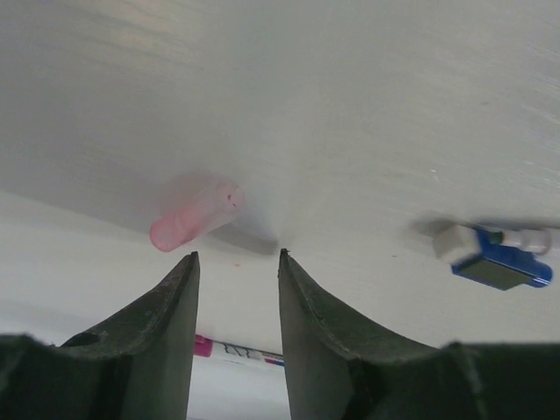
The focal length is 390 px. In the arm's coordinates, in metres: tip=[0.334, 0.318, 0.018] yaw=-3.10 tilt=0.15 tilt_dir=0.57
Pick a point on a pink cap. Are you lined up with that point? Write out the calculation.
Pink cap: at (196, 217)
Spot straight below the gripper: (240, 247)
Offset right in the picture ≈ -0.015 m
Offset up in the picture ≈ 0.019 m
Picture right, in the arm's axes = (cos(yaw), sin(yaw)) = (cos(-3.10), sin(-3.10)) = (-0.999, -0.042)
Picture up, in the arm's axes = (-sin(yaw), cos(yaw)) = (0.042, -0.999)
Move = offset right * picture right + offset up * picture up = -0.015 * (-0.999, -0.042) + 0.019 * (0.042, -0.999) = (0.016, -0.018) m
Target = tip + move = (0.334, 0.318) + (0.016, -0.018) = (0.350, 0.300) m
Length of the move = sqrt(0.016^2 + (-0.018)^2) = 0.024 m
Lined up (within 0.02 m)? 0.024 >= 0.02, so no
